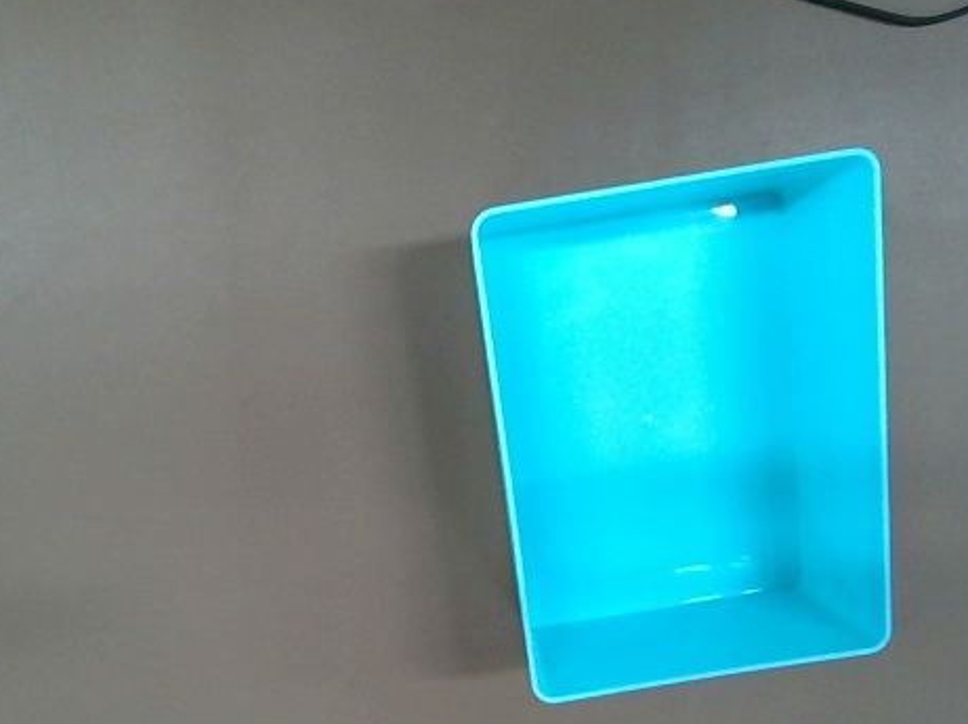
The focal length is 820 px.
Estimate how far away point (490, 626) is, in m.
0.64
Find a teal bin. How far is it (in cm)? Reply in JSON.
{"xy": [685, 326], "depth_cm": 58.6}
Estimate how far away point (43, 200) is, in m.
0.57
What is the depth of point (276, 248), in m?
0.58
